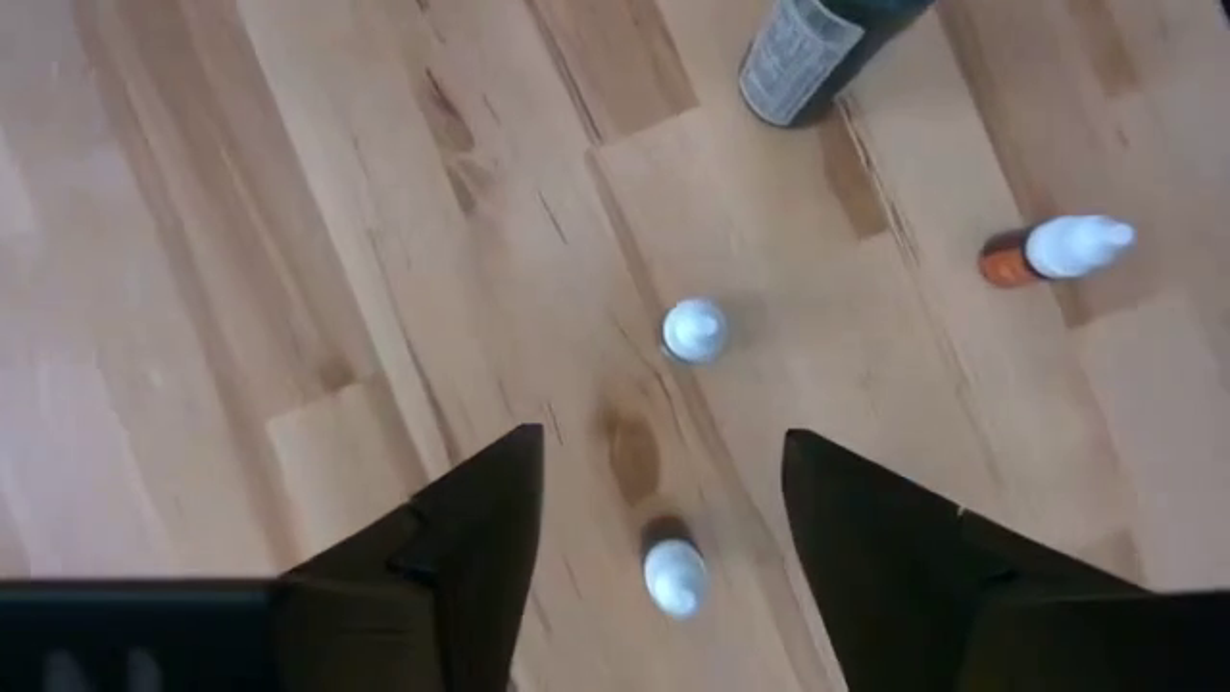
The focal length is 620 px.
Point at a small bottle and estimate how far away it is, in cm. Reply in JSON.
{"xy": [1069, 247], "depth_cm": 17.2}
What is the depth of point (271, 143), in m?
0.206
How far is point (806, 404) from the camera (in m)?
0.207
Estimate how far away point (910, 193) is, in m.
0.210
